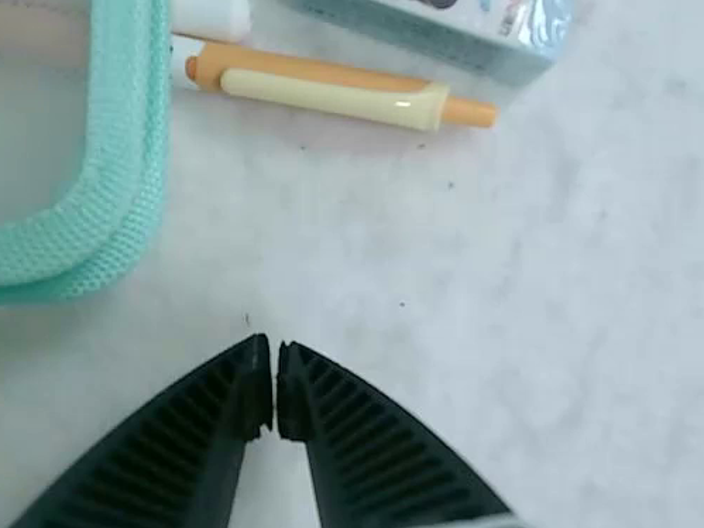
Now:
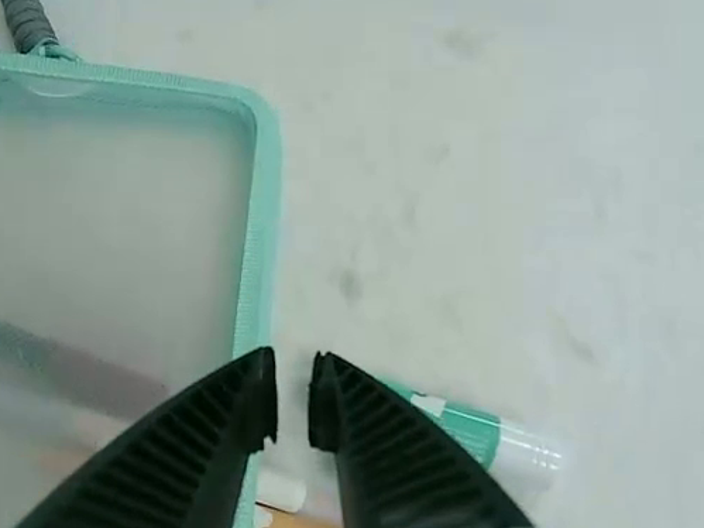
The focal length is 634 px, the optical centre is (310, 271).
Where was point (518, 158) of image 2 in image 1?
out of view
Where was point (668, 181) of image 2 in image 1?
out of view
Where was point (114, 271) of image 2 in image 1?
out of view
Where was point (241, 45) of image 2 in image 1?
out of view
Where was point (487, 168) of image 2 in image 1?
out of view
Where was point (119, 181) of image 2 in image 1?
out of view
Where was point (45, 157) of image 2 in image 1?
out of view
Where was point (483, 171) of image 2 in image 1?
out of view
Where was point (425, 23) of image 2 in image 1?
out of view
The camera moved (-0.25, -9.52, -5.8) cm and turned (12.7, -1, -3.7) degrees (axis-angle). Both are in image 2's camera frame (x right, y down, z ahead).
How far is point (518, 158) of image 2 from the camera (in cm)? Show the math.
Same point in image 1: out of view, so can't triangulate
Depth by eye ≈ 26.0 cm
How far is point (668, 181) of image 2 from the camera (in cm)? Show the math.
Same point in image 1: out of view, so can't triangulate
Depth by eye ≈ 25.8 cm
